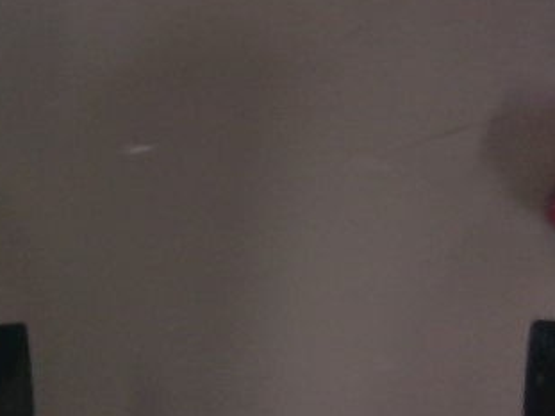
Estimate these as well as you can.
Find the depth of the spot at pixel (306, 65). It's about 202 millimetres away.
Say the depth of the spot at pixel (193, 284). I'd say 226 millimetres.
Tell me how far into the scene the spot at pixel (386, 40) sits, measured from the camera. Depth: 201 millimetres.
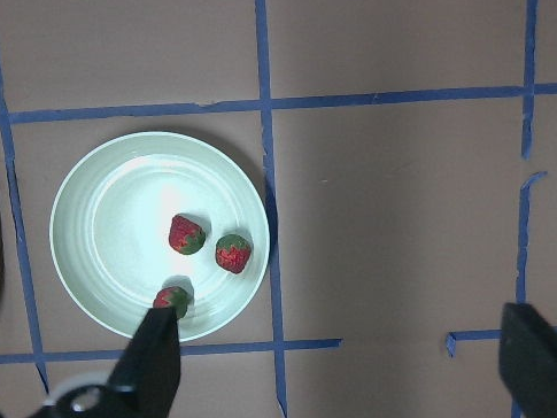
Find the depth of the spot at pixel (493, 217). It's about 500 millimetres away.
Say the depth of the spot at pixel (80, 2). I'd say 469 millimetres.
Tell me how far into the scene the spot at pixel (311, 240) sits, measured from the camera. Depth: 511 millimetres.
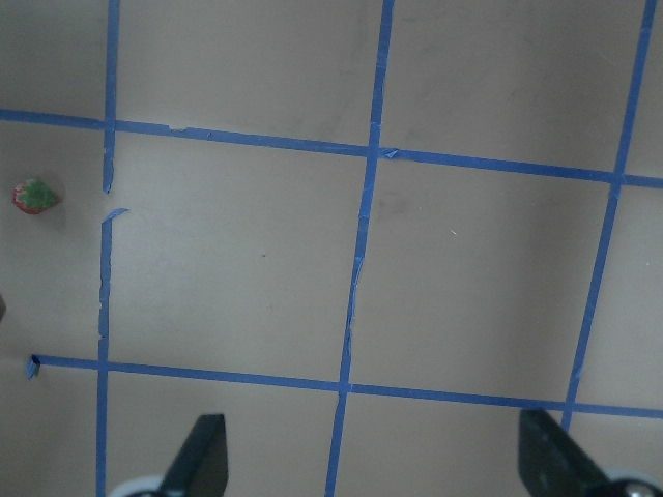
Find the depth of the spot at pixel (556, 88). It's about 440 millimetres away.
Say the depth of the spot at pixel (281, 152). I'd say 446 millimetres.
Tell me how far into the scene the spot at pixel (85, 288) sits, measured from the camera. Depth: 467 millimetres.
